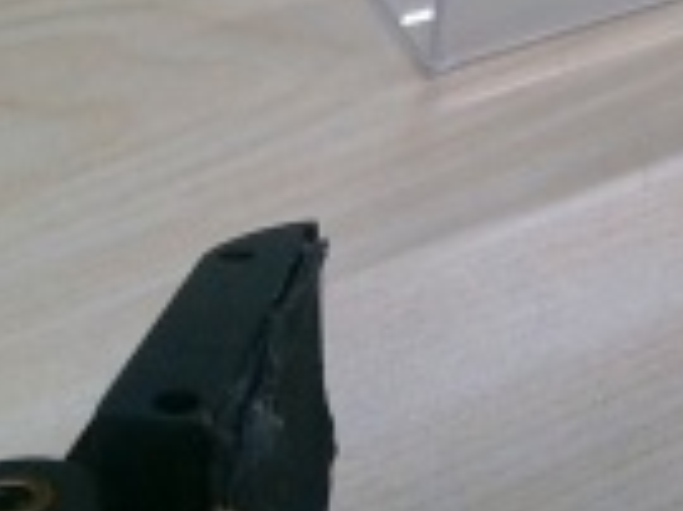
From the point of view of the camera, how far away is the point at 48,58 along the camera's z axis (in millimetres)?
195

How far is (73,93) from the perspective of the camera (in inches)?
7.49

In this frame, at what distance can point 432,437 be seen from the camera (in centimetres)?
15.3

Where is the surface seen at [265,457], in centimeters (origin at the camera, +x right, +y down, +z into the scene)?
(-0.5, 1.5, 8.2)

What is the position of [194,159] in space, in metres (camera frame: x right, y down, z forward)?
(-0.023, -0.015, 0.182)

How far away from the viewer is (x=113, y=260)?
0.170 metres

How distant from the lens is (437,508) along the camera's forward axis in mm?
147

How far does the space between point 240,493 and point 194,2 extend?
14.3cm

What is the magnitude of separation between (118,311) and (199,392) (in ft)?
0.302

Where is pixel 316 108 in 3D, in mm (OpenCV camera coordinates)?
(-4, -25, 189)

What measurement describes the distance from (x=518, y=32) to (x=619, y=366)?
0.068 m

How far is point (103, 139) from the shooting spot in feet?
0.605

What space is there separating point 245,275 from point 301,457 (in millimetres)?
16

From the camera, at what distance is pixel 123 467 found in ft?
0.243

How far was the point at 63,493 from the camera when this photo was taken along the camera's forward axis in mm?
72

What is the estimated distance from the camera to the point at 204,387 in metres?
0.076
